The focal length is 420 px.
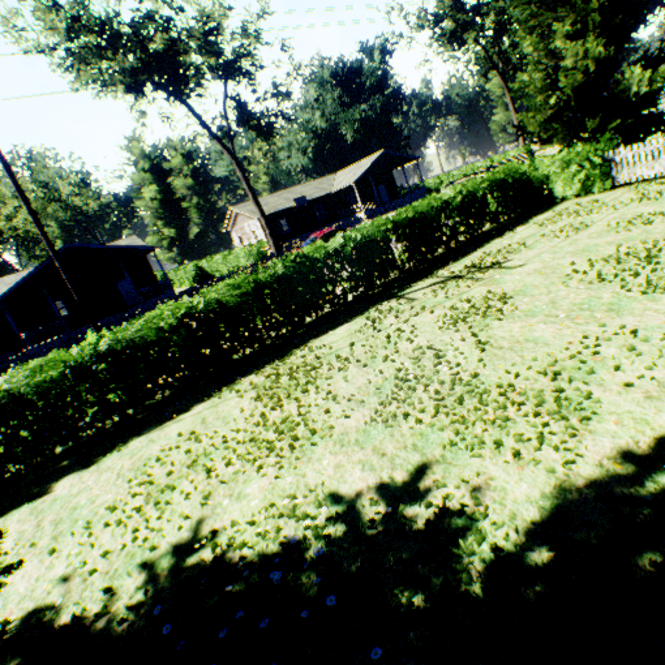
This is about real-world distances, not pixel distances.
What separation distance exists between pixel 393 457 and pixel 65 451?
829 centimetres

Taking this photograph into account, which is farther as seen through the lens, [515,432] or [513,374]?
[513,374]

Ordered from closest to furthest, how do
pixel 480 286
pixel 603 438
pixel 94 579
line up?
pixel 603 438 < pixel 94 579 < pixel 480 286

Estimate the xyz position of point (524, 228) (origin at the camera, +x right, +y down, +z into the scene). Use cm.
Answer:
(672, -362, 1397)

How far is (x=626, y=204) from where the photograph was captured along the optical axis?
11.8 m

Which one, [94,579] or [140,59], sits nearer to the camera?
[94,579]

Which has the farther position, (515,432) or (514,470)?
(515,432)

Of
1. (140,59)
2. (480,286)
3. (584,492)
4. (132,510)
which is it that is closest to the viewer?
(584,492)

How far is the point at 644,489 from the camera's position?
3.32 meters

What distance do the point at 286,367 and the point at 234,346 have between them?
2107 millimetres

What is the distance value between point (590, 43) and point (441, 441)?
66.6 feet

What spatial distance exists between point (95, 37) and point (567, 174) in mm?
29398

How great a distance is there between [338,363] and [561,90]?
1839 centimetres

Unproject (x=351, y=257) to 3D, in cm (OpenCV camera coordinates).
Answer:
(60, -230, 1262)

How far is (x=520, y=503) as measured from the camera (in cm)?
369

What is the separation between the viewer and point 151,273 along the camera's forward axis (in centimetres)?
3765

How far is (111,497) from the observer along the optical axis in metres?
6.90

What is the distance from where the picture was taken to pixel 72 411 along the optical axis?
34.0ft

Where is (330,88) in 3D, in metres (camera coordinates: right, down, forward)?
(-0.21, -38.29, 63.88)

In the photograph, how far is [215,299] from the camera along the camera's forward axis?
35.0ft

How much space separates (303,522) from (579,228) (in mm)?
11064

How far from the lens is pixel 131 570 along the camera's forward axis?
5.02 m

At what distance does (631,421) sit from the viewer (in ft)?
13.2
